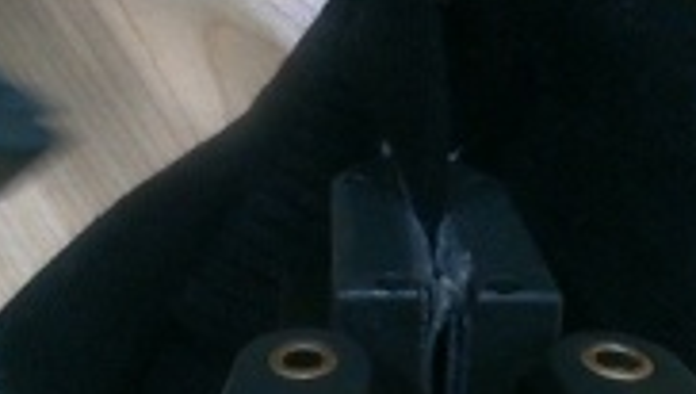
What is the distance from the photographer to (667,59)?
3.61 inches

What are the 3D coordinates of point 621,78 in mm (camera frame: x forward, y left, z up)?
(94, -31, 13)

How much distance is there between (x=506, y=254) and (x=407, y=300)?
0.012 m

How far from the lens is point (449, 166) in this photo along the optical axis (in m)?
0.097

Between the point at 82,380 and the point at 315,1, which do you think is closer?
the point at 82,380

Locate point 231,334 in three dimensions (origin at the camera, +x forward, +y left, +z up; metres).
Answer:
(0.096, 0.014, -0.016)

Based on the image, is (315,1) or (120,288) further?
(315,1)

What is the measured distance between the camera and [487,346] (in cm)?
7.7

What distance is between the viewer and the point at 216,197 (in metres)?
0.098

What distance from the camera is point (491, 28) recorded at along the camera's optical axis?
97 millimetres

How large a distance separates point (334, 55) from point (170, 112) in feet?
0.134

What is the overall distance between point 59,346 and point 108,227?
1.5 centimetres

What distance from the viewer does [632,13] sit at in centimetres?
9.2

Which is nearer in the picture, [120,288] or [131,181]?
[120,288]

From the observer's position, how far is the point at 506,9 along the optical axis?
0.096 meters

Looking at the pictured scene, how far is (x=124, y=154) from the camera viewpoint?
0.417 ft

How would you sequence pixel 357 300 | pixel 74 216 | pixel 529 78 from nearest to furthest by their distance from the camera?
pixel 357 300 < pixel 529 78 < pixel 74 216

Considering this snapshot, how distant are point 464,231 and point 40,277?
4.9 cm

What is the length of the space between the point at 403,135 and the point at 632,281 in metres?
0.030

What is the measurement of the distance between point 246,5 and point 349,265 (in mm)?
69

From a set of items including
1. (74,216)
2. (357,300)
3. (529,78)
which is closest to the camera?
(357,300)

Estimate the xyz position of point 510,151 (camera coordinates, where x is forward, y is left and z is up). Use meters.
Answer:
(0.100, -0.019, 0.005)

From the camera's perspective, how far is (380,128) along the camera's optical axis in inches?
3.83
